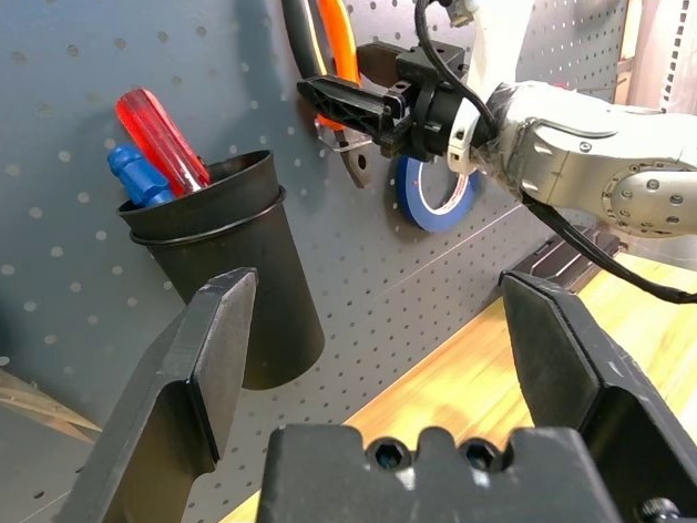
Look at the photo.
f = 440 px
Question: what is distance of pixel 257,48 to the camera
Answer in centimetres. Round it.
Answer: The depth is 29 cm.

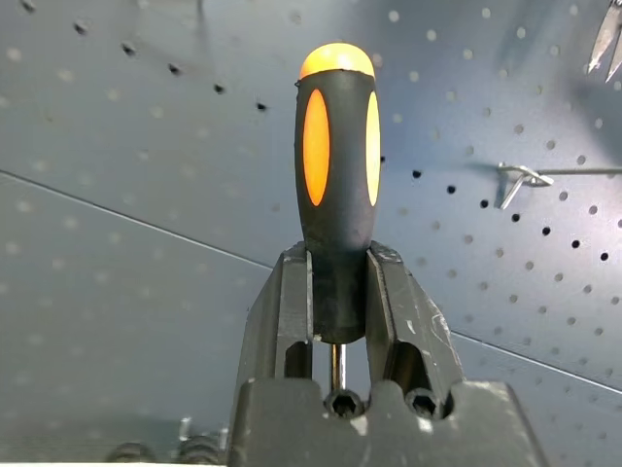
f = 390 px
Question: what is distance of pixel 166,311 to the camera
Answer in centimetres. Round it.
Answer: The depth is 22 cm.

